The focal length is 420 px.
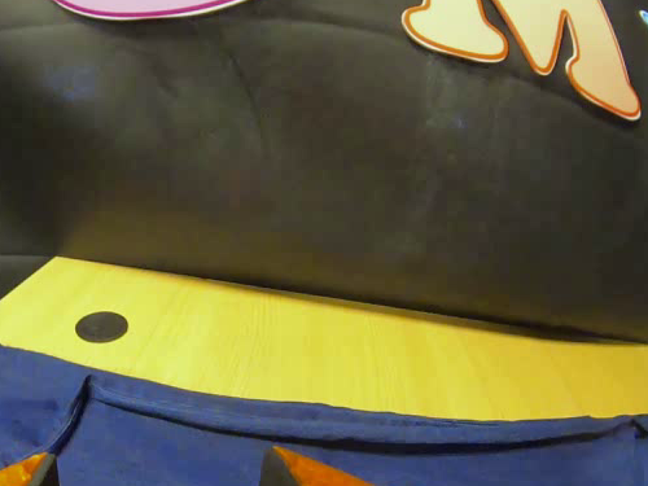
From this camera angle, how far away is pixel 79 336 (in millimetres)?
338

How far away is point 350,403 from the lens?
1.091 feet

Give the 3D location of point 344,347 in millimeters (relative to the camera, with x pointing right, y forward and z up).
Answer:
(24, 408, -116)

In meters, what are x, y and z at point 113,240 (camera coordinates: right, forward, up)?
(-0.246, 0.444, 0.007)

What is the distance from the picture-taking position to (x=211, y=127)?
0.38 metres

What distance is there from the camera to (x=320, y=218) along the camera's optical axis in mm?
423

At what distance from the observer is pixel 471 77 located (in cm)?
34.5

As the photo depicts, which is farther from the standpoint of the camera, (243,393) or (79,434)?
(243,393)

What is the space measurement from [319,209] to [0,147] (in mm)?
378

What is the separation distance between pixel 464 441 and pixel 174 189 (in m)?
0.38

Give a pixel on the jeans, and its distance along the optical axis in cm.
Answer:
(235, 478), 21.8 cm

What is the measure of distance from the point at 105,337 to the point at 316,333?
21.5 cm

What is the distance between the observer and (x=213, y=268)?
1.520 ft

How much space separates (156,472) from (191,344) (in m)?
0.17

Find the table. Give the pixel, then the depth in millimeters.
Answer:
(364, 349), 411 millimeters

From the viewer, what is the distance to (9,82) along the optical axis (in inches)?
13.08

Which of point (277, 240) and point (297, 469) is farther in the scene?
point (277, 240)

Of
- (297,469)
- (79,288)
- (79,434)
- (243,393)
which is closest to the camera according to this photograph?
(297,469)

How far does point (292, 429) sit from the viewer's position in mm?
257
